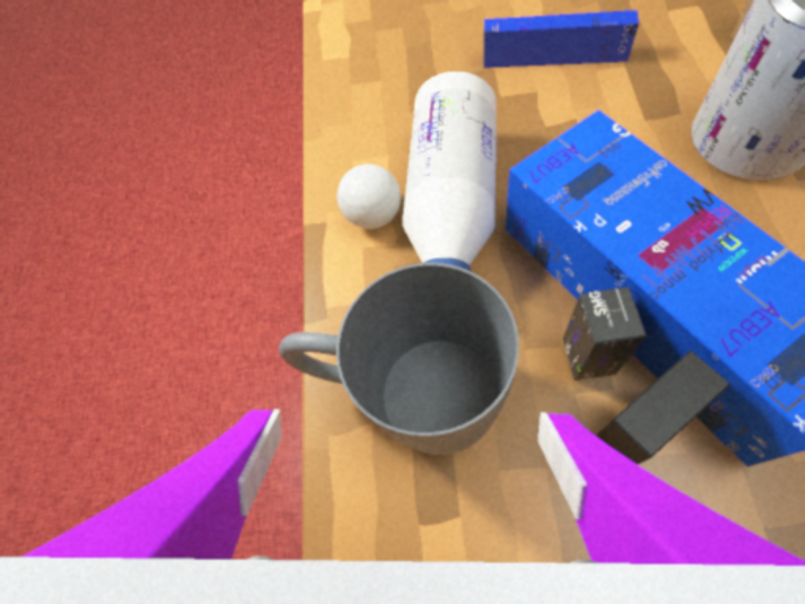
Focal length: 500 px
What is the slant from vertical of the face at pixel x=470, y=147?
Approximately 62 deg.
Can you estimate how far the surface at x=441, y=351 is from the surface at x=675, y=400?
Approximately 12.9 centimeters.
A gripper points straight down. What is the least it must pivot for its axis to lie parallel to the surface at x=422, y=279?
Approximately 1 deg.
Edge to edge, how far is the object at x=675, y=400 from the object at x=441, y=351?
Approximately 4.4 centimeters.
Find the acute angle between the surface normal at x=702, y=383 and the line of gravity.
Approximately 0 deg.
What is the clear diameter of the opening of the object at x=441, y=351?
Approximately 7.7 centimeters.
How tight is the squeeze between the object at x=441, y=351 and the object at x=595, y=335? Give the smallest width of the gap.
Approximately 3.9 centimeters.
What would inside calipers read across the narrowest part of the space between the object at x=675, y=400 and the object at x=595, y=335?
Approximately 1.7 centimeters.
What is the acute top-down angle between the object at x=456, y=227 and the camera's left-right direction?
Approximately 85 deg.
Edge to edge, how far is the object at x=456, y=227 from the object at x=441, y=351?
Approximately 2.0 centimeters.
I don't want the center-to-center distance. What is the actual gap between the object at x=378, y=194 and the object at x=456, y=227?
Approximately 0.6 centimeters.
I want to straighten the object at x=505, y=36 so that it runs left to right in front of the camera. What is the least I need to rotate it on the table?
Approximately 6 deg.
